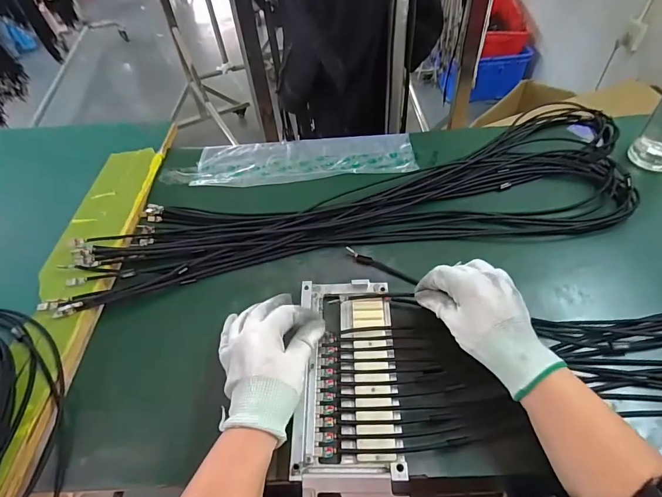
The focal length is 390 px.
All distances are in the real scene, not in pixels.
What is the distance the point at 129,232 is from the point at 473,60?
94.8 cm

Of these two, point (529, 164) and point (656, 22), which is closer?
point (529, 164)

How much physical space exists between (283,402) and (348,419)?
70 mm

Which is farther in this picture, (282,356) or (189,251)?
(189,251)

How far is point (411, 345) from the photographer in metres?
0.401

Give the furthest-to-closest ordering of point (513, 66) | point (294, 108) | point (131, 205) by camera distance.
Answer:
point (513, 66) > point (294, 108) > point (131, 205)

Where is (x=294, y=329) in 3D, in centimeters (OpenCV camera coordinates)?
(-3.5, 7.9, 37.9)

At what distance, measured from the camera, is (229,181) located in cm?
58.6

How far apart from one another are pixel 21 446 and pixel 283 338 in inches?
10.17

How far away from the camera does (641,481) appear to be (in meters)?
0.270

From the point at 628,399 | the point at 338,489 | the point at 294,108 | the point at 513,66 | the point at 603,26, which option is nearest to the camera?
the point at 338,489

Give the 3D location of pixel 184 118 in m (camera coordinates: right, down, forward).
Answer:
(-0.757, -0.669, 1.998)

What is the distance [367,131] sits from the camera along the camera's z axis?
0.826m

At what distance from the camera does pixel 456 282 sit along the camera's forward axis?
14.57 inches

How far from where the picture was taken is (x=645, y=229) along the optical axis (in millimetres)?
484

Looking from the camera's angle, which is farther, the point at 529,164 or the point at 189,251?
the point at 529,164

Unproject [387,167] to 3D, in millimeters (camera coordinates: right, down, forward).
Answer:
(86, -124, 595)

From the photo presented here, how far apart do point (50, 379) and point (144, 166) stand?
33.9cm

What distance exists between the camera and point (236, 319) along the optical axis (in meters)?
0.421

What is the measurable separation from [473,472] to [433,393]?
0.226ft

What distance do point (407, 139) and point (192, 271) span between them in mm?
394

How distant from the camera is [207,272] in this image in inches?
18.98

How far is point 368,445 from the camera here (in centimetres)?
34.1
